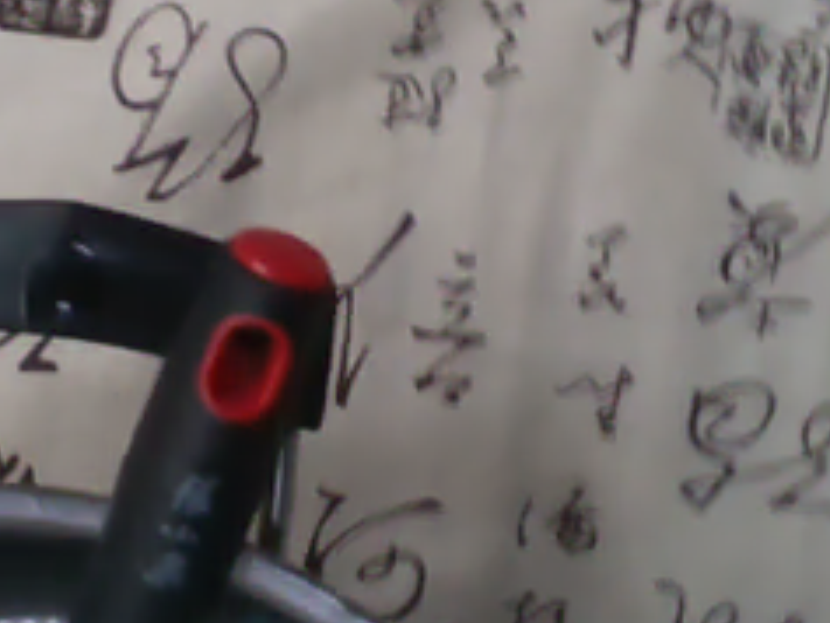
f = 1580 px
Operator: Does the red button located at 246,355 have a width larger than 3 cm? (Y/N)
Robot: N.
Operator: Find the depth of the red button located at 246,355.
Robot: 26.3 cm.
